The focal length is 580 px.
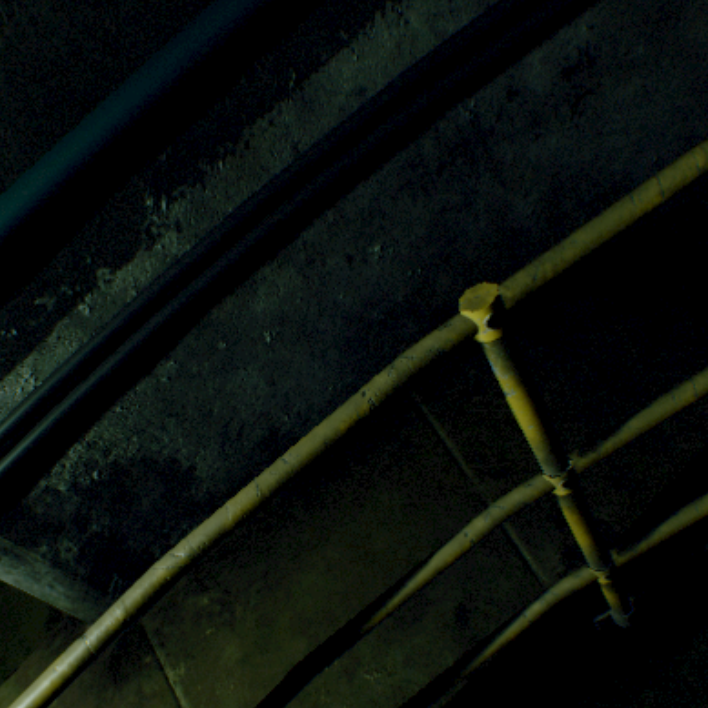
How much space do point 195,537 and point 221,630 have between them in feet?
5.43

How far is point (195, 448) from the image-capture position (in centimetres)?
250

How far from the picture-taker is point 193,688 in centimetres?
218

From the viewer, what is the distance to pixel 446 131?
2406 mm

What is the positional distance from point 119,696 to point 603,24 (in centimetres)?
327

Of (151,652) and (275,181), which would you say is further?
(151,652)

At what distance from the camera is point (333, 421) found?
100 centimetres

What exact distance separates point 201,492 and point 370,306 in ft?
3.74

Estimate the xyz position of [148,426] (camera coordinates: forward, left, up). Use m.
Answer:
(2.34, 0.86, -0.31)

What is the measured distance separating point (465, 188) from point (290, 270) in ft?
2.55

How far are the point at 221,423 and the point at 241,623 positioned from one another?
34.4 inches

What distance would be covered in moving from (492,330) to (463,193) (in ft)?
5.42

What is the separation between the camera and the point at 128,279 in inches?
83.1

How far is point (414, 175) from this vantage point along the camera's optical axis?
2440 mm

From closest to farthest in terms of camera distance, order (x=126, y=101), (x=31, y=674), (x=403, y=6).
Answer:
1. (x=126, y=101)
2. (x=403, y=6)
3. (x=31, y=674)

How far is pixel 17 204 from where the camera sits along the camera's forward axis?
1.74 m

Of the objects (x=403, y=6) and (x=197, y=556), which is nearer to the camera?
(x=197, y=556)

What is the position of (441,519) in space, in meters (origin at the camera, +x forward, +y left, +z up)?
(2.23, -0.33, -0.65)

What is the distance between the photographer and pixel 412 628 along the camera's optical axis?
1.96m

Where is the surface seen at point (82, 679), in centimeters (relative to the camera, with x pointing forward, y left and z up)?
(249, 131, -158)

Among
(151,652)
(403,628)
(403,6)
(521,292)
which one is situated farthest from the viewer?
(151,652)

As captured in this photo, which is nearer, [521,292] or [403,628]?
[521,292]

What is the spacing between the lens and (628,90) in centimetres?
250
